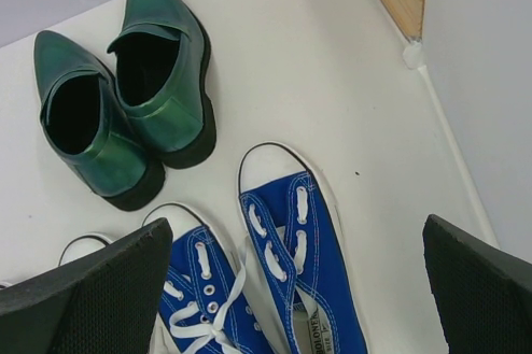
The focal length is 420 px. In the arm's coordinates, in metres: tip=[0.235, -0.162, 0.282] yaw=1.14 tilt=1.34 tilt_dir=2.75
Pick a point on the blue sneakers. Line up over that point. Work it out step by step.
Blue sneakers: pixel (298, 279)
Where the gripper would land: (347, 314)
Offset right in the image: about -0.038 m
Offset up in the image: about 0.027 m
Image right, in the arm's axes = (cos(yaw), sin(yaw)) = (cos(1.14), sin(1.14)) = (0.418, 0.909)
Image up, in the arm's axes = (-sin(yaw), cos(yaw)) = (-0.909, 0.418)
Move = offset right * image right + offset up * image up = -0.038 * (0.418, 0.909) + 0.027 * (-0.909, 0.418) = (-0.040, -0.023) m
Goal = tip + move = (0.235, -0.162) + (-0.040, -0.023) = (0.195, -0.185) m
Length of the move = sqrt((-0.040)^2 + (-0.023)^2) = 0.046 m
Lined up before moving (within 0.02 m)? 0.046 >= 0.02, so no
